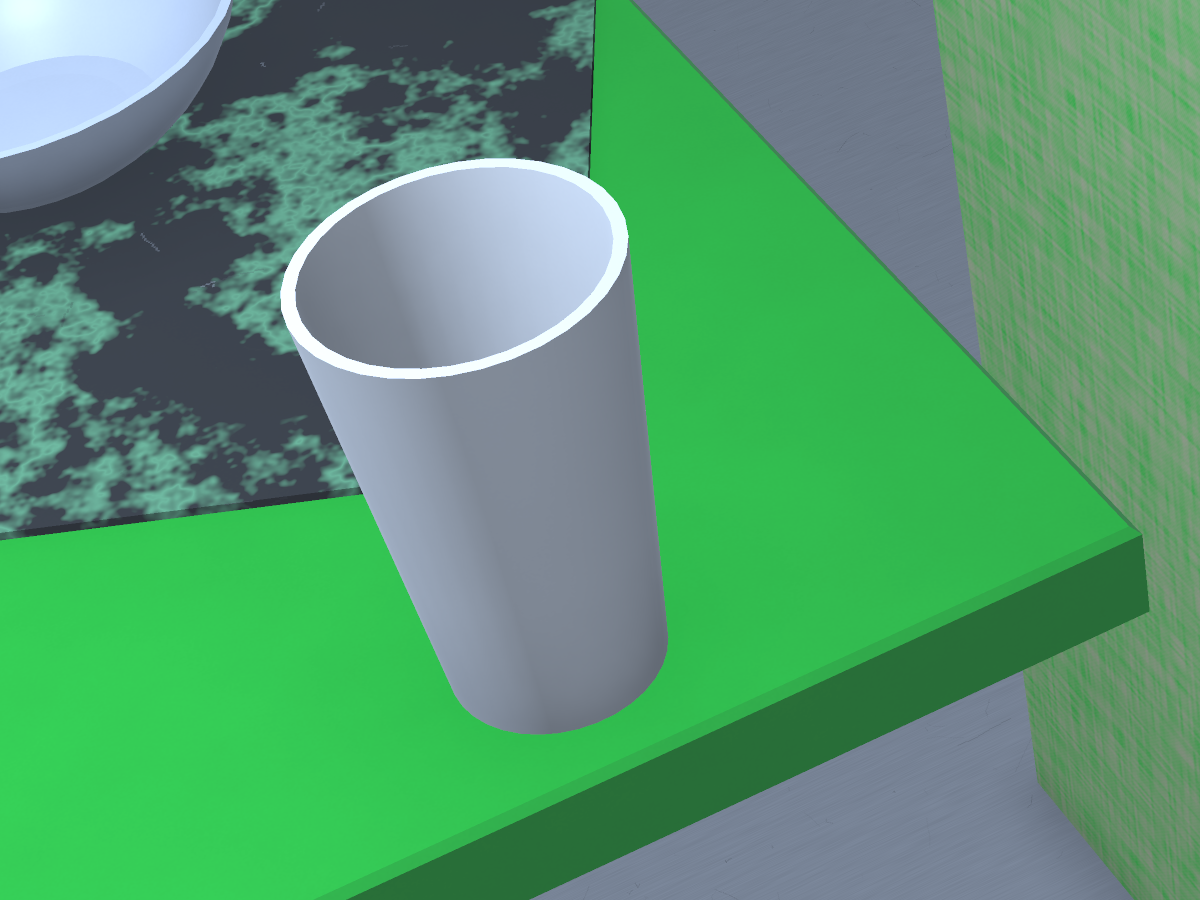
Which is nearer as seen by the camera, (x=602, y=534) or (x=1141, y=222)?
(x=602, y=534)

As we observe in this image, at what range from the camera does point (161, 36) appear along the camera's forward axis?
882mm

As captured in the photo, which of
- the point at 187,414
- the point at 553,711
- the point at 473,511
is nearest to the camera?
the point at 473,511

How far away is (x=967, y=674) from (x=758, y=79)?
5.547 feet

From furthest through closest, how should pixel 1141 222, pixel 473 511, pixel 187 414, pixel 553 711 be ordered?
pixel 1141 222, pixel 187 414, pixel 553 711, pixel 473 511

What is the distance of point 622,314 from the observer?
1.980 feet

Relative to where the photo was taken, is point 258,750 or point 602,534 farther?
point 258,750

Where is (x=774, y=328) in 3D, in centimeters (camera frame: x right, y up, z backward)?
(4.2, 3.0, -75.2)

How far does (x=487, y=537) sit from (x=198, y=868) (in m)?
0.100

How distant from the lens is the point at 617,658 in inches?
25.67

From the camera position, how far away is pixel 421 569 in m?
0.632

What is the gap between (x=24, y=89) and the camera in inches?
34.96

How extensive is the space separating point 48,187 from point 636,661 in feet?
0.814

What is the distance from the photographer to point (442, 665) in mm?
667

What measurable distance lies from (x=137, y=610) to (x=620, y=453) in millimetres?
152

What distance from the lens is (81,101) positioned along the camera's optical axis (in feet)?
2.878

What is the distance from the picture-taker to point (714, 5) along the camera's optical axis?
95.50 inches

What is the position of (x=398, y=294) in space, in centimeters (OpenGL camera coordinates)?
(-4.2, 3.2, -64.5)

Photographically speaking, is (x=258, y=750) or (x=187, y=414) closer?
(x=258, y=750)

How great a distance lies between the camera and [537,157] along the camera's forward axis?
2.695ft

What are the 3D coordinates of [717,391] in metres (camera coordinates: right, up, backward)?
(0.028, 0.014, -0.738)

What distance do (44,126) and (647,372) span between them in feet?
0.723
